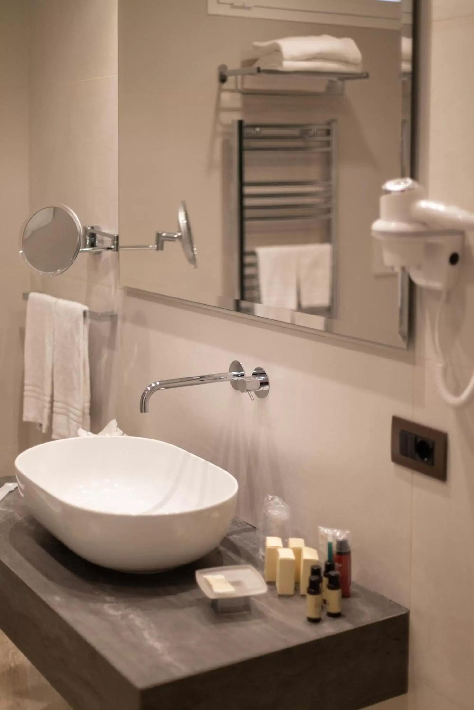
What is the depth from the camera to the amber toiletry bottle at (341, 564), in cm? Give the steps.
Edges: (343, 538), (343, 598)
Real size parallel to the image plane: about 11.0 cm
Size in pixels = 598 - 538 = 60 px
Focal length: about 850 px
Distance = focal length * real size / size in pixels = 850 * 11.0 / 60 = 155.8 cm
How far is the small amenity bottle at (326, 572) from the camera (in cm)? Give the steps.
Edges: (332, 559), (324, 604)
Real size parallel to the image plane: about 8.3 cm
Size in pixels = sqrt((332 - 324)^2 + (604 - 559)^2) = 46 px
Distance = focal length * real size / size in pixels = 850 * 8.3 / 46 = 153.4 cm
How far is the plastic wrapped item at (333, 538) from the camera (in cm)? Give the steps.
Edges: (323, 526), (323, 561)
Real size parallel to the image plane: about 6.7 cm
Size in pixels = 561 - 526 = 35 px
Distance = focal length * real size / size in pixels = 850 * 6.7 / 35 = 162.7 cm
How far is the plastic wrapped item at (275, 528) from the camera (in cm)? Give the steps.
Edges: (272, 495), (263, 556)
Real size parallel to the image plane: about 12.9 cm
Size in pixels = sqrt((272 - 263)^2 + (556 - 495)^2) = 62 px
Distance = focal length * real size / size in pixels = 850 * 12.9 / 62 = 176.9 cm
